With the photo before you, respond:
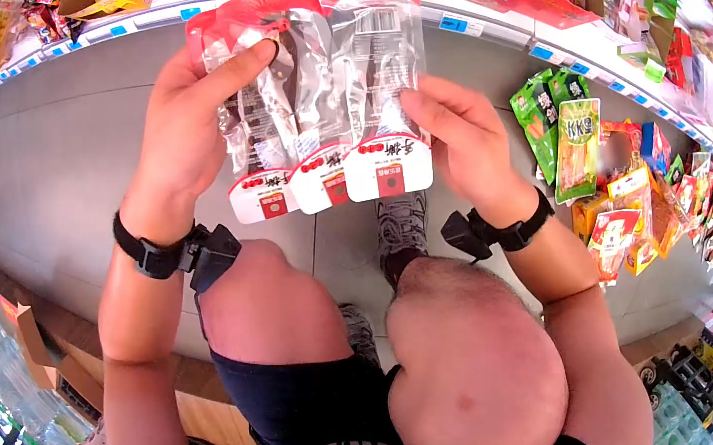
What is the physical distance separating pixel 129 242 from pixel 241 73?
158mm

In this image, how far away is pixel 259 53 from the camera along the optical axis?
16.4 centimetres

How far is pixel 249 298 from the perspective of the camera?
31.0cm

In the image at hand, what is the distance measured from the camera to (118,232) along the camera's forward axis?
0.190 meters

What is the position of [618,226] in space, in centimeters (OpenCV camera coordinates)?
(68.4, 2.2, 56.8)

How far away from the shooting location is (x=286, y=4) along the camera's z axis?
157 mm

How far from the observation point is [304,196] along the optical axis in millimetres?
238

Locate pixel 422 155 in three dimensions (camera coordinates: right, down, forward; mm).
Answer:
(51, -52, 227)

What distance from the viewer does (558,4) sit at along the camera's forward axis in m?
0.297

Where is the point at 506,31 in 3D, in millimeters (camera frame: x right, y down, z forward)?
(276, -348, 423)

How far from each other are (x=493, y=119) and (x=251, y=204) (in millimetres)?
205

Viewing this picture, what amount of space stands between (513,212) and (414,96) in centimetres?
14.2

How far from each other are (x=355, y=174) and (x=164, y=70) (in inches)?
6.43

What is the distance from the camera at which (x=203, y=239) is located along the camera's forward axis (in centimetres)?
23.3

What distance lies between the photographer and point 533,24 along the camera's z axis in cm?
40.6

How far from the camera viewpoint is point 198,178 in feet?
0.648
